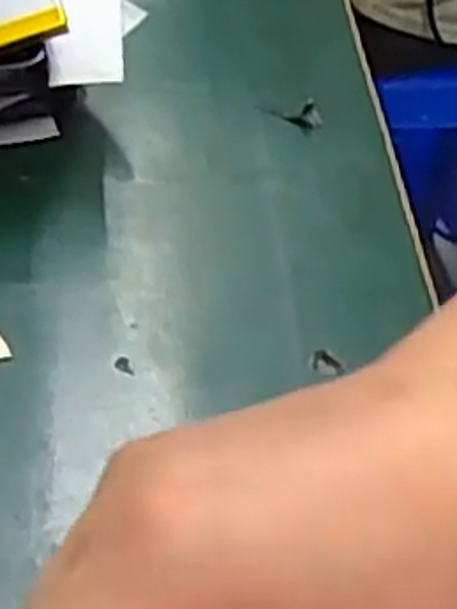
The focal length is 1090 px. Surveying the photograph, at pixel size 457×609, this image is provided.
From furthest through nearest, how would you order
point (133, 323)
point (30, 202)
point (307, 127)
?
point (307, 127) → point (30, 202) → point (133, 323)

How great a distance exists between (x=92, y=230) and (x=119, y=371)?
2.84 inches

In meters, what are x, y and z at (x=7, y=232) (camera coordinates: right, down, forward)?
(-0.082, -0.027, 0.398)

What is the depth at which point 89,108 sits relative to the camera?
1.482 feet

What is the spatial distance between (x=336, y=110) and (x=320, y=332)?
0.129m

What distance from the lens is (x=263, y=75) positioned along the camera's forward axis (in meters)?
0.483

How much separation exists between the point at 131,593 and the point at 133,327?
180mm

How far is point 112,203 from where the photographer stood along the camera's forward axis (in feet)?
1.367

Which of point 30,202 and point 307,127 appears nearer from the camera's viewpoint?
point 30,202

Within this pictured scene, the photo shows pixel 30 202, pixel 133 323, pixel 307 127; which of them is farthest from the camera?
pixel 307 127

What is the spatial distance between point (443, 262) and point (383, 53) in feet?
2.026

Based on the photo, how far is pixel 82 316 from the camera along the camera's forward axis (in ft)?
1.217

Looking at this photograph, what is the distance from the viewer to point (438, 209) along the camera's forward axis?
1569 mm

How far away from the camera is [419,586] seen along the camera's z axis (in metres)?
0.207

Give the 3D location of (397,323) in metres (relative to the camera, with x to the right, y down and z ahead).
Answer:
(0.057, 0.007, 0.378)

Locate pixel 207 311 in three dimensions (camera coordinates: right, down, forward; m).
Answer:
(-0.007, 0.002, 0.375)

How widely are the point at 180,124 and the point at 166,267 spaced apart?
9.0 centimetres

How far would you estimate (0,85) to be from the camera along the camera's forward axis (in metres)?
0.395

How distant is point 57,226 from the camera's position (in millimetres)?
402

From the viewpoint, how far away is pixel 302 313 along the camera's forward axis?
0.380m

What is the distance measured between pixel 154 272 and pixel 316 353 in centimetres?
6.5

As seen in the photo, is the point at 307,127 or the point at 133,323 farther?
the point at 307,127
